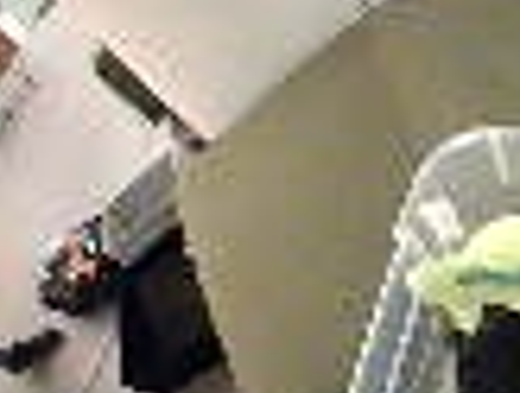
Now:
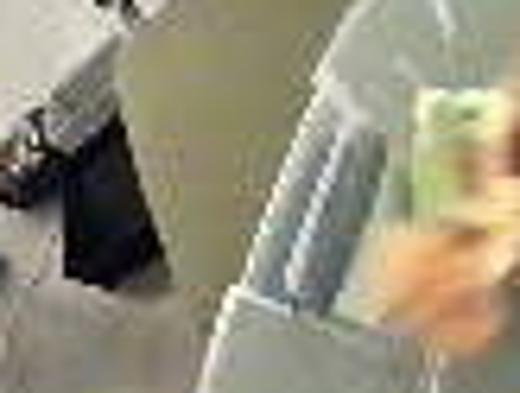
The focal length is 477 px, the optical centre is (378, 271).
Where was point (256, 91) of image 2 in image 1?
[319, 222]
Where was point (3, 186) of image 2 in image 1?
[59, 293]
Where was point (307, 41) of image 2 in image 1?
[365, 173]
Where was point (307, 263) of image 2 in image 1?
out of view
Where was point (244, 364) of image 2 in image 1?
out of view
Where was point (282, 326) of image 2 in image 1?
out of view
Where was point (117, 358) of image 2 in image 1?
out of view
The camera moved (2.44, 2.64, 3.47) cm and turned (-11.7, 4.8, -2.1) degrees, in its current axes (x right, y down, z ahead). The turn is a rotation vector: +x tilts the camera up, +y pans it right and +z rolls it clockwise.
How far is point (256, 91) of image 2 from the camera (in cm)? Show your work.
Match in image 1: (319, 222)
Lens distortion: too large to triangulate
Depth ≈ 54.5 cm
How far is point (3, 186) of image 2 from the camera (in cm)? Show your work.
Match in image 1: (59, 293)
Lens distortion: too large to triangulate
Depth ≈ 132.7 cm
